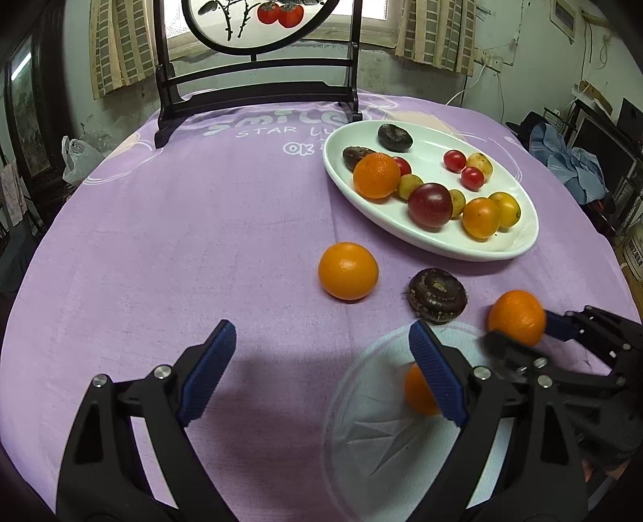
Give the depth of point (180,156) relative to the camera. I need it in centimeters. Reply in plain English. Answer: The range from the camera to point (180,156) is 28.3 cm.
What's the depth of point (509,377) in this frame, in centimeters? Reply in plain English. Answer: From the viewpoint of this photo, point (509,377) is 12.3 cm away.
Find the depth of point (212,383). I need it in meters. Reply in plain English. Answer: The z-distance from the camera to point (212,383) is 0.080 m.
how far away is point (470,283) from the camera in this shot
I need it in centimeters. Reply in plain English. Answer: Point (470,283) sits 17.5 cm from the camera.
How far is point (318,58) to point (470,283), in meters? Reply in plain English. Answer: Straight-line distance, point (318,58) to point (470,283): 0.396 m.
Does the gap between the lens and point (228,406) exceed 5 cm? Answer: Yep
